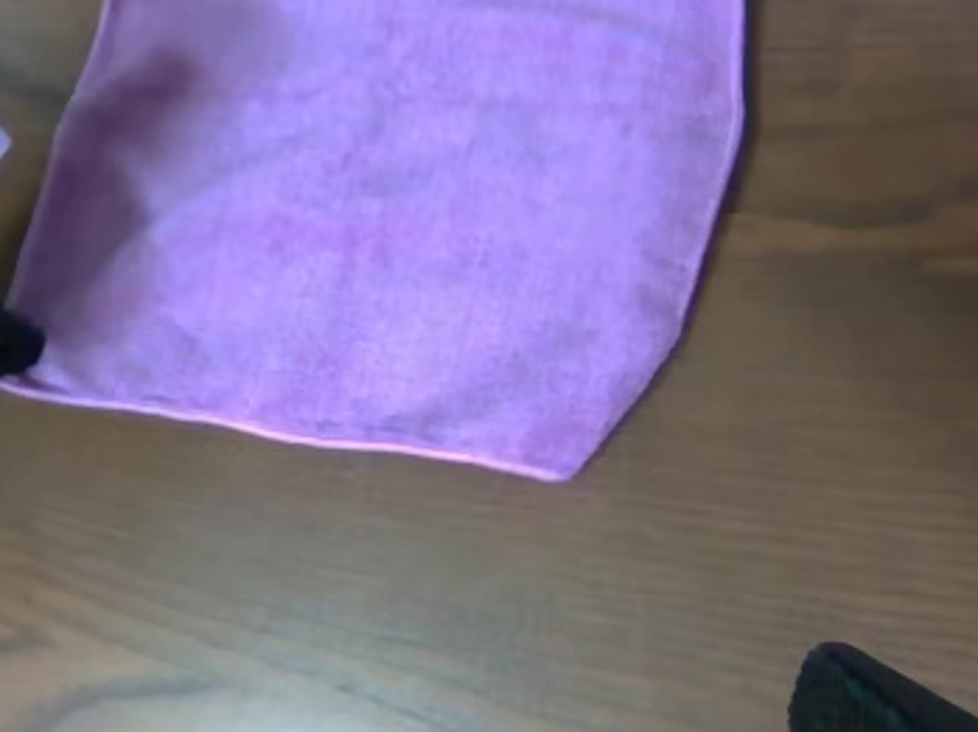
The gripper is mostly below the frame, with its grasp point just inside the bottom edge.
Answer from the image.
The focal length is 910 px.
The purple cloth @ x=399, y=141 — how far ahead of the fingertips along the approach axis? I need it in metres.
0.30 m
